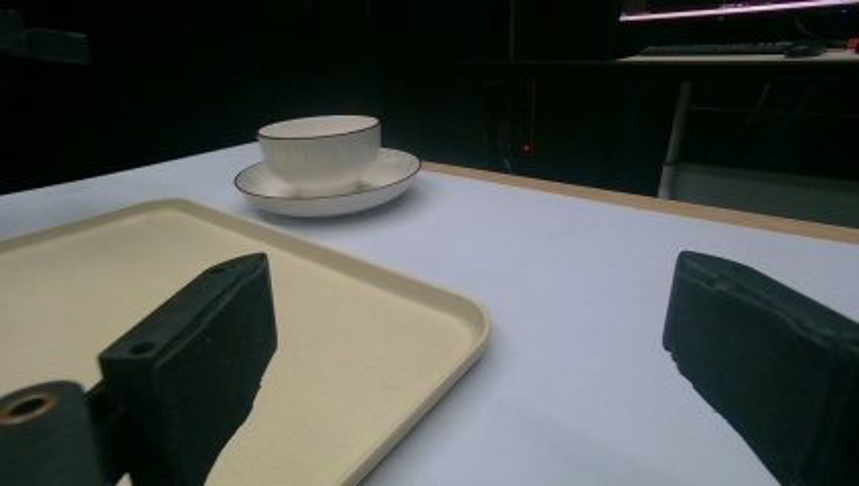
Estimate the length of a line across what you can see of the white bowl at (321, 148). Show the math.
Physical span ≈ 10.2 cm
Edges: (264, 155), (377, 155)
Apparent span = 377 − 264 = 113 px
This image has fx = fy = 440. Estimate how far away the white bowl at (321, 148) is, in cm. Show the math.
Depth = focal length × physical span / apparent span = 440 × 10.2 / 113 = 39.7 cm
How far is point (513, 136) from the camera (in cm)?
187.7
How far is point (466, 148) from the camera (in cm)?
174.1
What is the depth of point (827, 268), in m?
0.290
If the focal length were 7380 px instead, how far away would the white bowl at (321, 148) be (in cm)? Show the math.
Depth = focal length × physical span / apparent span = 7380 × 10.2 / 113 = 666.2 cm
